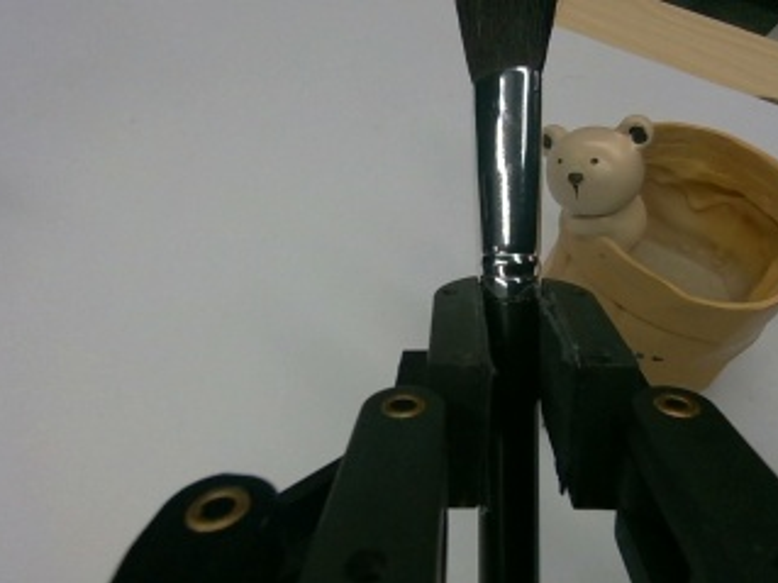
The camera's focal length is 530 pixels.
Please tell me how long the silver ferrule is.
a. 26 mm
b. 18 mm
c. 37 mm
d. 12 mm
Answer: c.
